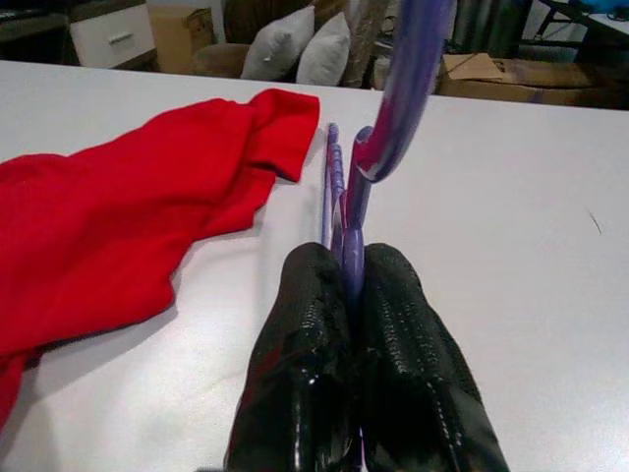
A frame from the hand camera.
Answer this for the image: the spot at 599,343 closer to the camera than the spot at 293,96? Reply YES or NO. YES
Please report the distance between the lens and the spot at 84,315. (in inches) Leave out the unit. 7.7
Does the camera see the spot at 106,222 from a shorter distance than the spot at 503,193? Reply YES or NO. YES
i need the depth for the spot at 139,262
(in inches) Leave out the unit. 9.0
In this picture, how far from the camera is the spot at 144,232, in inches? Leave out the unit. 9.6
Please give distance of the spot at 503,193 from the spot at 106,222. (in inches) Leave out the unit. 11.8
